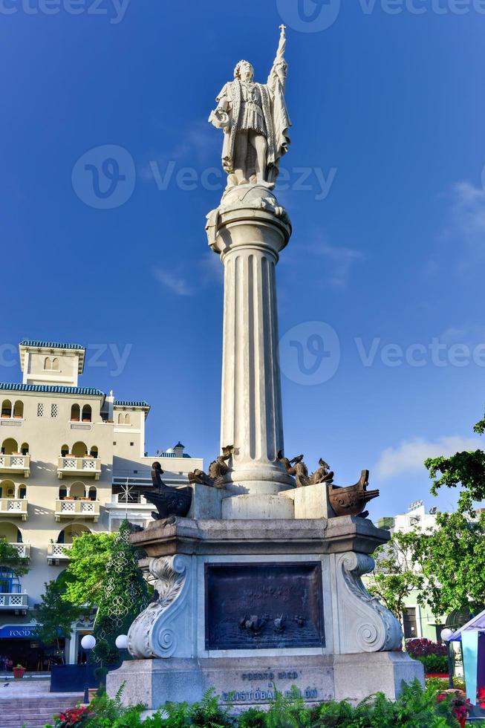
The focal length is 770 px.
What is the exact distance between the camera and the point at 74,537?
193 ft

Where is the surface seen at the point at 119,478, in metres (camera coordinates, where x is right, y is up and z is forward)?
(-11.31, -10.46, 70.50)

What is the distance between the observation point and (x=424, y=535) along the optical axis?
141 ft

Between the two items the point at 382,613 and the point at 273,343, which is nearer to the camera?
the point at 382,613

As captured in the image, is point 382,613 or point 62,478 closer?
point 382,613

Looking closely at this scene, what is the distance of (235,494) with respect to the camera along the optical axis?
12.3 meters

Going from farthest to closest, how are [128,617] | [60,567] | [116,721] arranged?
[60,567] > [128,617] > [116,721]

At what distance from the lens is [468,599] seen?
41.1m

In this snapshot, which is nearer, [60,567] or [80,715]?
[80,715]

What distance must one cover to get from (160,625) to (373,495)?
11.7ft

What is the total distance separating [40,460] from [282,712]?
57.4 meters

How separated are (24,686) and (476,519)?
2576cm

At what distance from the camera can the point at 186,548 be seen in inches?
429

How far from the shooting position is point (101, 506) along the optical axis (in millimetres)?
63406

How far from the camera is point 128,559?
34.1 meters

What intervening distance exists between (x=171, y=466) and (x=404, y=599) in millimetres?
25573

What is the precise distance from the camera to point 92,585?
4819 cm

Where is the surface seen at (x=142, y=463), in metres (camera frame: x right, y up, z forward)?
(-9.65, -9.54, 73.94)

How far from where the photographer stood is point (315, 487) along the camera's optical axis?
11828 mm

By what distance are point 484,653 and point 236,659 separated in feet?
47.0

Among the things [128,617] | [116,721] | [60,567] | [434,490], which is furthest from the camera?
[60,567]

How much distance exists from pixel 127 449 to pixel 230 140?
63.7 meters

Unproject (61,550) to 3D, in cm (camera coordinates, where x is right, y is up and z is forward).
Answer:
(-1408, -1446, 5972)
